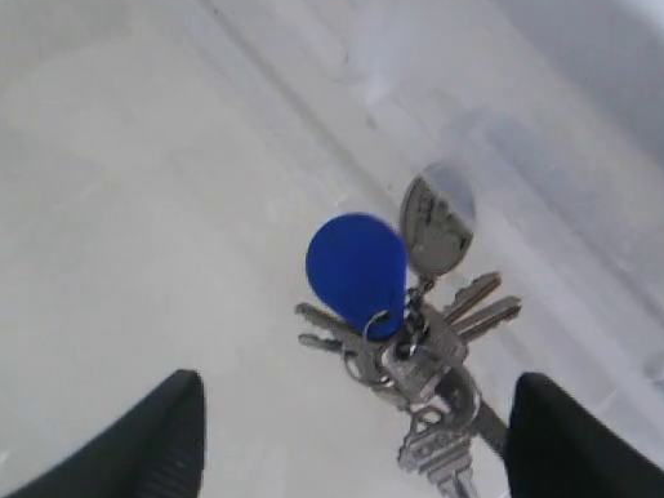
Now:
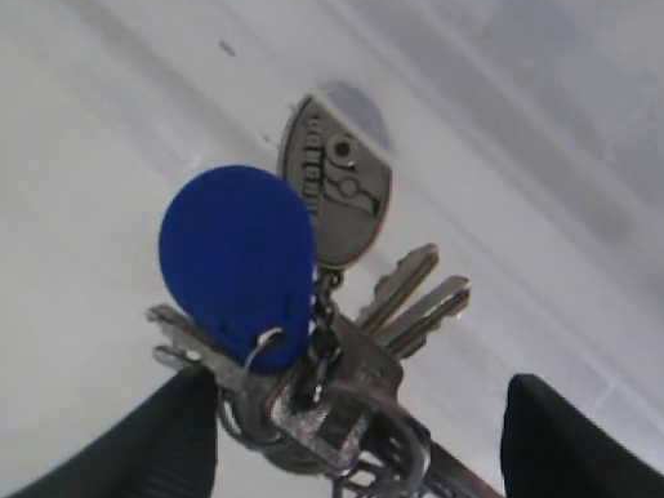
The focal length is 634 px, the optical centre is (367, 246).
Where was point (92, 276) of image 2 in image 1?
[268, 265]
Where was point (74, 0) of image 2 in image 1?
[279, 89]
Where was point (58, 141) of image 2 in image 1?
[259, 177]
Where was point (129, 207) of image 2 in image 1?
[296, 223]
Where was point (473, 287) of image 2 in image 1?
[523, 306]
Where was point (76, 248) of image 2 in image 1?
[261, 246]
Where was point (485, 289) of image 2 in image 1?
[531, 309]
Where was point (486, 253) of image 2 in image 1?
[535, 284]
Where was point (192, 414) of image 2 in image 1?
on the gripper
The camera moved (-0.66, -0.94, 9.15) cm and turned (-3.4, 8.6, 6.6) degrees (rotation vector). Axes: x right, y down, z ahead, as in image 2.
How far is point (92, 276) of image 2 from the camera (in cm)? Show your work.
Match in image 1: (268, 265)
Lens distortion: small
Without the rotation = (268, 265) rotated by (3.4, -8.6, -6.6) degrees = (168, 245)
Disparity in x = 168 - 92 = 76 px
Pixels from centre = 168 - 367 = -199 px
Depth = (focal length · move right - pixels from centre · move ahead) / disparity = (634 · (-0.66) - (-199) · 9.15) / 76 = (-418.44 - (-1820.85)) / 76 = 1402.41 / 76 = 18.5 cm
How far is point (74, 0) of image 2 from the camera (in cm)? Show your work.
Match in image 1: (279, 89)
Lens distortion: small
Without the rotation = (279, 89) rotated by (3.4, -8.6, -6.6) degrees = (156, 60)
Disparity in x = 156 - 74 = 82 px
Pixels from centre = 156 - 367 = -211 px
Depth = (focal length · move right - pixels from centre · move ahead) / disparity = (634 · (-0.66) - (-211) · 9.15) / 82 = (-418.44 - (-1930.65)) / 82 = 1512.21 / 82 = 18.4 cm
